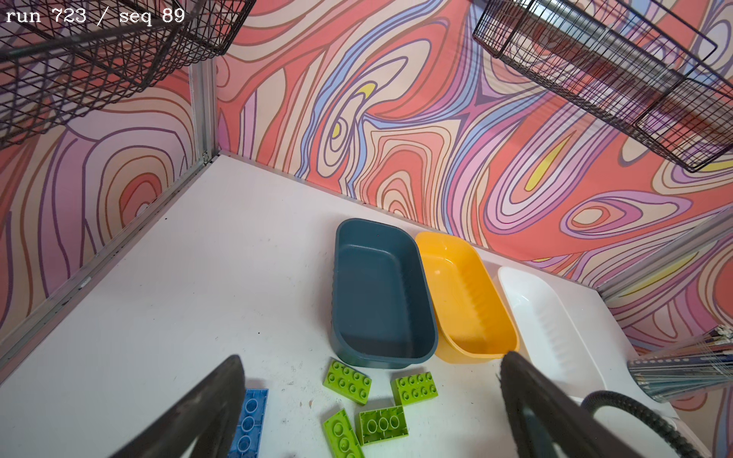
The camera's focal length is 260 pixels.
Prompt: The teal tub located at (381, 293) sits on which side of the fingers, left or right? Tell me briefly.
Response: Pretty sure it's right.

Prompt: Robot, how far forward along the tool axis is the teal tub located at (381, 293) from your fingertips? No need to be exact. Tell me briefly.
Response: 31 centimetres.

